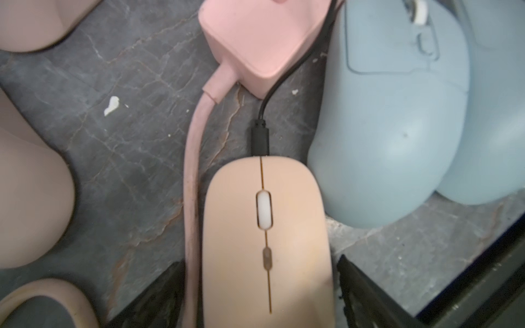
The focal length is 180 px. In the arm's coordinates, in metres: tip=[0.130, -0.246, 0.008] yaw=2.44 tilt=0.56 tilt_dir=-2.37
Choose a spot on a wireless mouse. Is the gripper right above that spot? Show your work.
Wireless mouse: pixel (267, 241)
Where the gripper would land: (261, 269)
Error right in the picture ≈ 0.002 m
Error up in the picture ≈ 0.019 m
Picture right, in the arm's axes = (cos(yaw), sin(yaw)) = (cos(2.44), sin(2.44)) = (-0.764, 0.645)
Picture up, in the arm's axes = (-sin(yaw), cos(yaw)) = (-0.645, -0.764)
Move = error right * picture right + error up * picture up = 0.002 * (-0.764, 0.645) + 0.019 * (-0.645, -0.764) = (-0.014, -0.013) m
Goal = tip + move = (0.130, -0.246) + (-0.014, -0.013) = (0.116, -0.259) m
Distance to move = sqrt((-0.014)^2 + (-0.013)^2) = 0.019 m
Lined up (within 0.02 m)? 0.019 < 0.02, so yes
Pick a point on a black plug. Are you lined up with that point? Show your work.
Black plug: pixel (260, 139)
Where the gripper would land: (261, 269)
Error right in the picture ≈ 0.001 m
Error up in the picture ≈ 0.064 m
Picture right, in the arm's axes = (cos(yaw), sin(yaw)) = (cos(2.44), sin(2.44)) = (-0.764, 0.645)
Picture up, in the arm's axes = (-sin(yaw), cos(yaw)) = (-0.645, -0.764)
Move = error right * picture right + error up * picture up = 0.001 * (-0.764, 0.645) + 0.064 * (-0.645, -0.764) = (-0.042, -0.048) m
Goal = tip + move = (0.130, -0.246) + (-0.042, -0.048) = (0.088, -0.294) m
Distance to move = sqrt((-0.042)^2 + (-0.048)^2) = 0.064 m
Lined up (within 0.02 m)? 0.064 >= 0.02, so no
